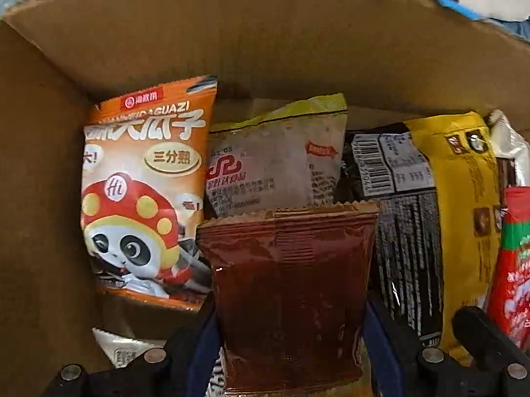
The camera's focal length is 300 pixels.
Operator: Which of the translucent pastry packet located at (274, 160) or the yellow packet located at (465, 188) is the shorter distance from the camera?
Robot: the translucent pastry packet
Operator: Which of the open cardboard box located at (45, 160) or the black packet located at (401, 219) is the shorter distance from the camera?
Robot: the open cardboard box
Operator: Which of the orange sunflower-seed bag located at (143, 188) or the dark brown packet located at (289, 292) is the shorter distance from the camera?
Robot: the dark brown packet
